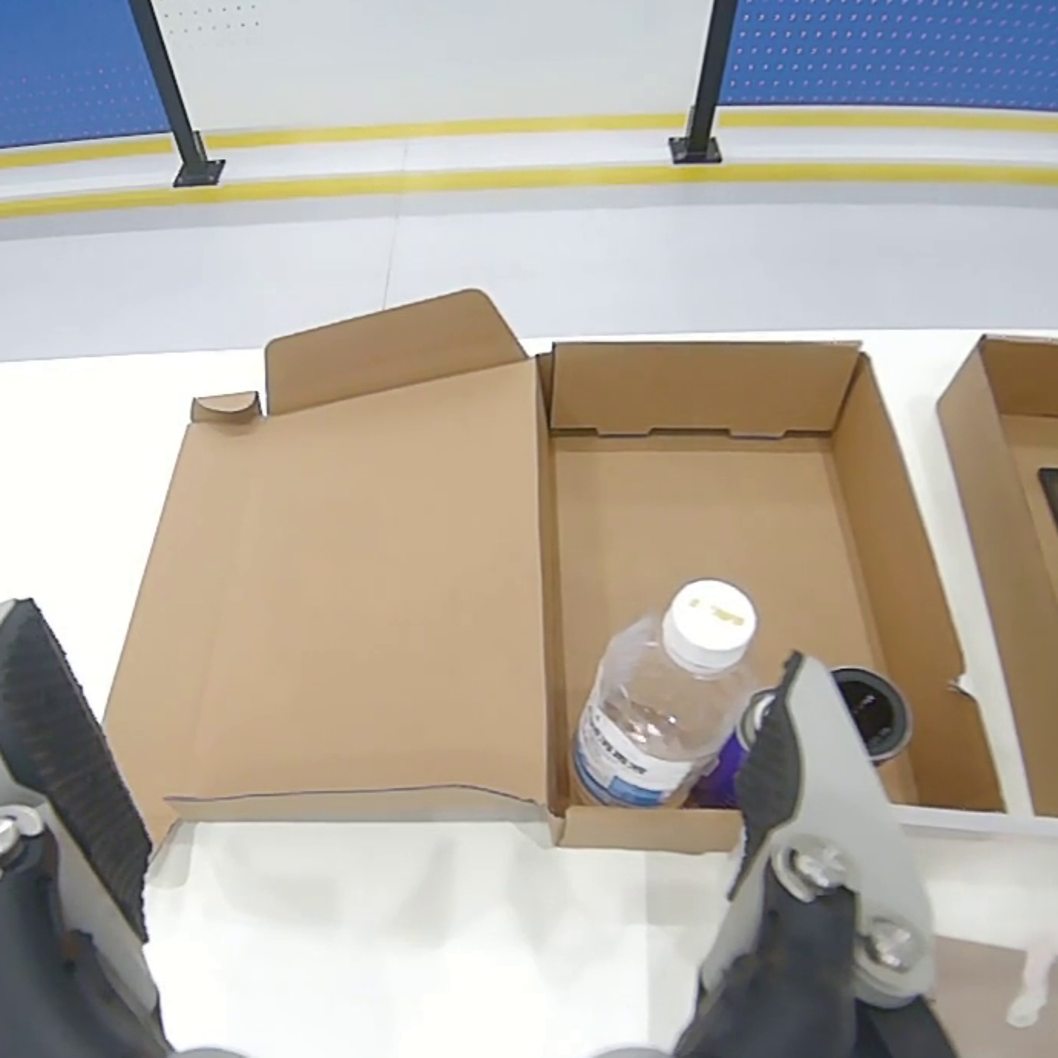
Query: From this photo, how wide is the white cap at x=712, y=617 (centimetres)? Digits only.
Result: 3.0
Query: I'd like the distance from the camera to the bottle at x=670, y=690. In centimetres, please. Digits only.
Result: 28.8
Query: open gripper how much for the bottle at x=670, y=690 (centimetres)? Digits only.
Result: 5.9
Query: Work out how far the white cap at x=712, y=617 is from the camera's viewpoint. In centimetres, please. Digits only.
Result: 26.2
